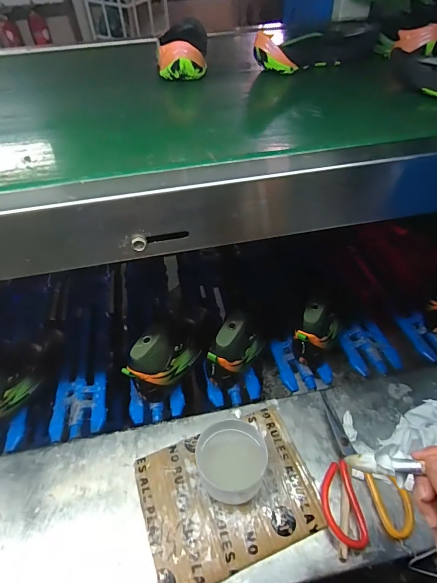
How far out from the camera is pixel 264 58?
1.919ft

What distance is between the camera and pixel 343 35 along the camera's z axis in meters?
0.653

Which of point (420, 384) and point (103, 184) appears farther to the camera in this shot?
point (420, 384)

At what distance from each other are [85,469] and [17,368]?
0.719 ft

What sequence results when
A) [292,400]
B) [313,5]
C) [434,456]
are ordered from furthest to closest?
[313,5] > [292,400] > [434,456]

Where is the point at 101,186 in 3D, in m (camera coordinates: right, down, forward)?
(-0.119, -0.107, 0.357)

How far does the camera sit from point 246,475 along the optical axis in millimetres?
446

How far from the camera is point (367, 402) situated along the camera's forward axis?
0.608 m

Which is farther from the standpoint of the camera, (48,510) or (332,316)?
(332,316)

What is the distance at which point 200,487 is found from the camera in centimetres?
50.0

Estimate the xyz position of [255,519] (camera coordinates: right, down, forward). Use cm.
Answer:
(5.0, 30.8, 47.5)

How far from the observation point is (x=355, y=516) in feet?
1.560

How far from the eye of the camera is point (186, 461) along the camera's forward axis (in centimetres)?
52.8

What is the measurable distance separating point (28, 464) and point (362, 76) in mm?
842

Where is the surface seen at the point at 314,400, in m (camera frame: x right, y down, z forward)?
(0.166, 0.189, 0.609)

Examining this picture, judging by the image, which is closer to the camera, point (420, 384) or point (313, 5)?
point (420, 384)

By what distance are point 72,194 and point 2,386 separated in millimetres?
411

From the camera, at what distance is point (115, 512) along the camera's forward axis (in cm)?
48.9

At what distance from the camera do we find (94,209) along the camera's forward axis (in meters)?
0.339

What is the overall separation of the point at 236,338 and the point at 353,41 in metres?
0.585

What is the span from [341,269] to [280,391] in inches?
18.83

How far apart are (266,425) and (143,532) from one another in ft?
0.741

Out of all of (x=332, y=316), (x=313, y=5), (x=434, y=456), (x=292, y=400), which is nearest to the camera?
(x=434, y=456)
